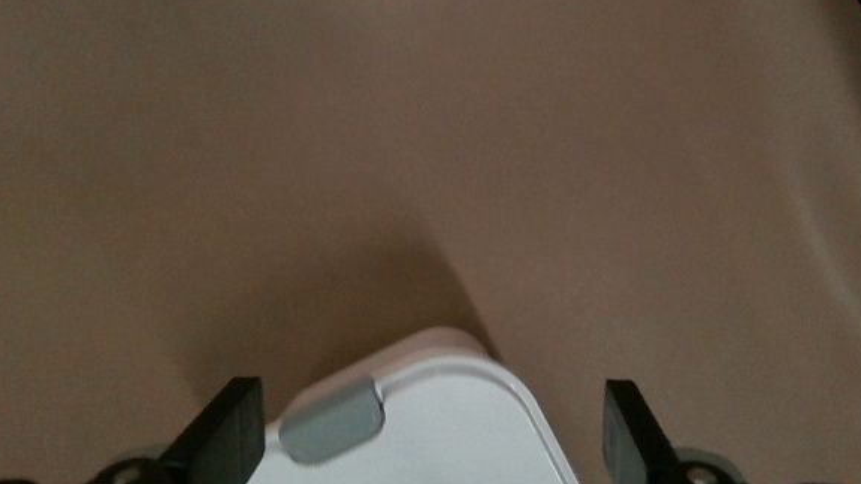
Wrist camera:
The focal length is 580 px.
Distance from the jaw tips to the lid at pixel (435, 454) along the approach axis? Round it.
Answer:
19 cm
